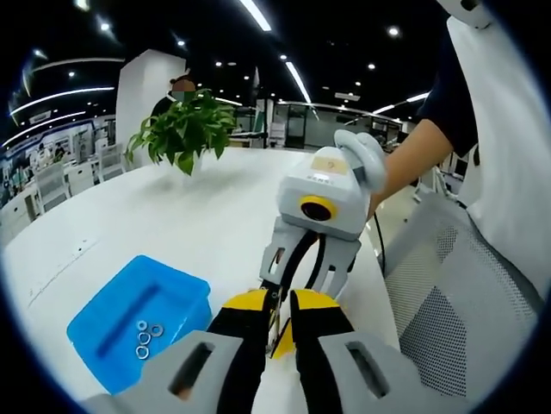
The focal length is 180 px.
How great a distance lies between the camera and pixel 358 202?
0.386ft

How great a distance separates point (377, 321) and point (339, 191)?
195 mm

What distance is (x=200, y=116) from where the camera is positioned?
0.475 m

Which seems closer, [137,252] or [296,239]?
[296,239]

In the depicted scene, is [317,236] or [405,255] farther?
[405,255]

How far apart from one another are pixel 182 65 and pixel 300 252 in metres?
4.092

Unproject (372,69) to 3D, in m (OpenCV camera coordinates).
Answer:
(2.108, -3.128, 2.818)

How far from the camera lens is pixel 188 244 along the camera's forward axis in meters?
0.306

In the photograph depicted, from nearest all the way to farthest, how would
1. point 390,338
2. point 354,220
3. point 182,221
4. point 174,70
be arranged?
1. point 354,220
2. point 390,338
3. point 182,221
4. point 174,70

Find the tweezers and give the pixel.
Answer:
(275, 331)

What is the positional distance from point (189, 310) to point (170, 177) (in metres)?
0.727

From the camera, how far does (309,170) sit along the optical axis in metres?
0.120

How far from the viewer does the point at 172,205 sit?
1.457 ft

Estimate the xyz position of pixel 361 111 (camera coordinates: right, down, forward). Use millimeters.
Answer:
(2579, -3021, 4740)

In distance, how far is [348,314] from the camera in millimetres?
195

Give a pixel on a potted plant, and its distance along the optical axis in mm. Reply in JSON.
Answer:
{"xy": [181, 130], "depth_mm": 424}

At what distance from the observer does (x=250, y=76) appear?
382.5cm

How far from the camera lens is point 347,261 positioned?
0.484ft

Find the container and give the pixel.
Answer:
(103, 344)

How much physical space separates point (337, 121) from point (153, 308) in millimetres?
5854
